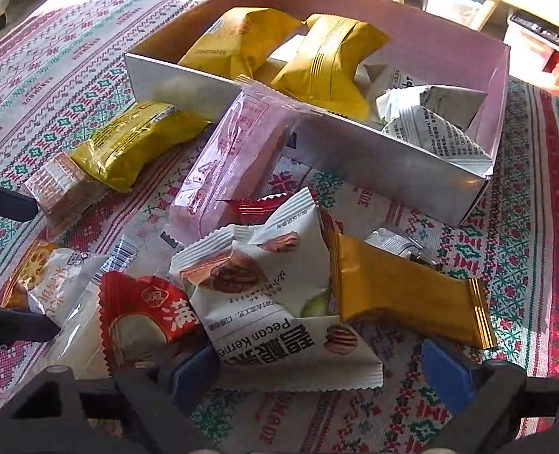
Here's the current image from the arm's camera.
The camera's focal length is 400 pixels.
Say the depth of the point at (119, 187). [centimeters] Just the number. 22.3
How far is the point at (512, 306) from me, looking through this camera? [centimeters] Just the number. 19.5
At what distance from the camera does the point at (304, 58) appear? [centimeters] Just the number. 25.1
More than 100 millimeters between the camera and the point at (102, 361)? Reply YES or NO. YES
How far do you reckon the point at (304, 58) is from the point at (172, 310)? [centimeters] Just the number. 18.6
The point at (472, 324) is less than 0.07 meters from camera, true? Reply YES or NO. NO
